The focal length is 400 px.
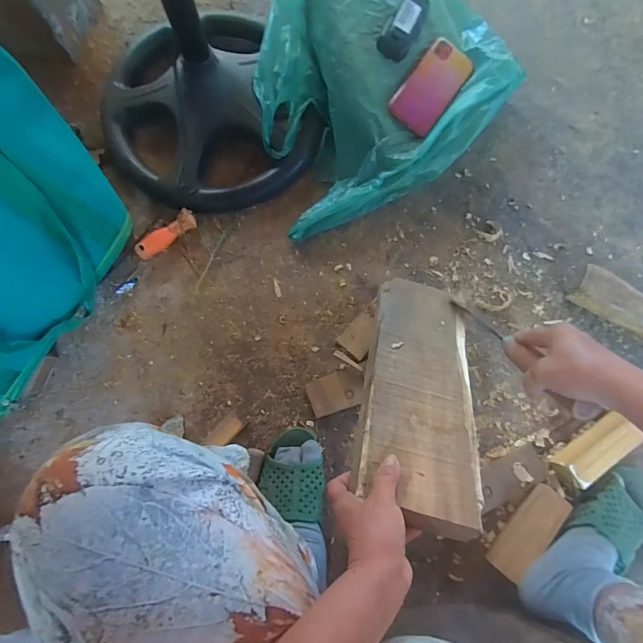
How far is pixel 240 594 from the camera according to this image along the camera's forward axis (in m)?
0.267

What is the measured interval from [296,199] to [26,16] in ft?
1.743

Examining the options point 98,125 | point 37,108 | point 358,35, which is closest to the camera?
point 37,108

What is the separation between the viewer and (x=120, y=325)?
64.4 centimetres

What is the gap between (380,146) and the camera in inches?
24.96

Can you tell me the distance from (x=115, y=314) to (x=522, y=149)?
2.542 feet

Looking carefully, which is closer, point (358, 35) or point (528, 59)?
point (358, 35)

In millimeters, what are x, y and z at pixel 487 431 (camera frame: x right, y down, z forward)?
(257, 170, 616)

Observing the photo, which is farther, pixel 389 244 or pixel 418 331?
pixel 389 244

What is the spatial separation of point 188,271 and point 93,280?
141 millimetres

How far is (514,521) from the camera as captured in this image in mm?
575

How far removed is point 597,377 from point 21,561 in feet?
1.409

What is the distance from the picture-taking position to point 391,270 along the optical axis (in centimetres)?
66.6

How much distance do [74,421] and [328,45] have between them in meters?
0.712

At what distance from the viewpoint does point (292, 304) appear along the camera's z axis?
65.3 centimetres

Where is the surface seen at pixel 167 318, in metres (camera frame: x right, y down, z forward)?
(-0.249, -0.005, 0.643)

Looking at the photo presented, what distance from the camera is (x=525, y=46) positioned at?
0.786 m

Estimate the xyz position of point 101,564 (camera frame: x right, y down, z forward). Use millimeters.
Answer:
(-126, 139, 227)

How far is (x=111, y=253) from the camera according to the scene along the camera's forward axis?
631 mm

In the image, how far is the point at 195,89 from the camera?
0.627 m

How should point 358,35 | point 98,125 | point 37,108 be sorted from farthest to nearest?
point 98,125
point 358,35
point 37,108

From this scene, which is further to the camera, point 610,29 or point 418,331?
point 610,29

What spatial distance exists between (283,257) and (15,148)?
1.248ft
